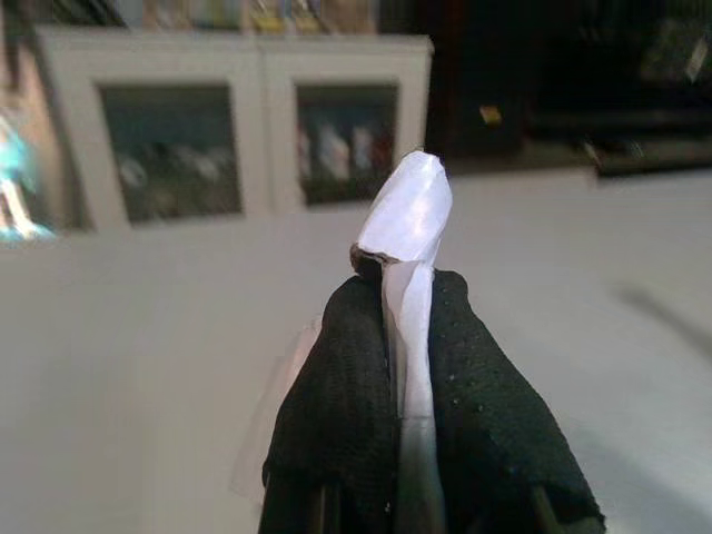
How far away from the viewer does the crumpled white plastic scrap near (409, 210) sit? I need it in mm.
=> 83 mm
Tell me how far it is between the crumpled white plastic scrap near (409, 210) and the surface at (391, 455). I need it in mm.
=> 43 mm
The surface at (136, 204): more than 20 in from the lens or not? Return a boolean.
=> true
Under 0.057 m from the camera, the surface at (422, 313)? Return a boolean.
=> false
